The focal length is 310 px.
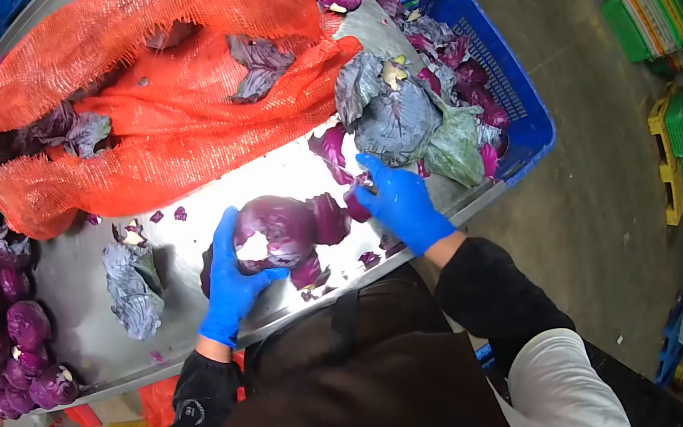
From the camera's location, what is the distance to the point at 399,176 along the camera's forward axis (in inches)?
15.97

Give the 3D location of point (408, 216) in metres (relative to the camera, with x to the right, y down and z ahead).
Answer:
(0.087, 0.004, 0.393)

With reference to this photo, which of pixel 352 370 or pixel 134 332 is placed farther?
pixel 134 332

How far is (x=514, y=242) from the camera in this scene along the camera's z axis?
1.458m

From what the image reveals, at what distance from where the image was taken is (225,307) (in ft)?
1.239

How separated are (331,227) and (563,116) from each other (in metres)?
2.044

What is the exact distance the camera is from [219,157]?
0.458 m

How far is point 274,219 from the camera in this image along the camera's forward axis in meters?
0.397

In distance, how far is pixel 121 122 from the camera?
1.470ft

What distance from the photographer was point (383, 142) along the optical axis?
1.604ft

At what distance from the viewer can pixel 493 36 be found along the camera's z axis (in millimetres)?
818

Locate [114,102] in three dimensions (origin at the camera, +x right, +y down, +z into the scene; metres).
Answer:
(-0.426, -0.214, 0.443)

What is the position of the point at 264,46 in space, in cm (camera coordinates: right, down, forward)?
(-13.1, -30.7, 49.5)

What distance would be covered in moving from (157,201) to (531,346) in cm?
57.8

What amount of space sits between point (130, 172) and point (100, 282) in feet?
0.957

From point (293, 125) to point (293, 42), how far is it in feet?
0.561

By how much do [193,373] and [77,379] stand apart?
626 millimetres

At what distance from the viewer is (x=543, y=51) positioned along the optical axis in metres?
1.606

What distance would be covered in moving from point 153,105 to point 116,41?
0.480 ft

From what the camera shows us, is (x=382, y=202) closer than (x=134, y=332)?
Yes
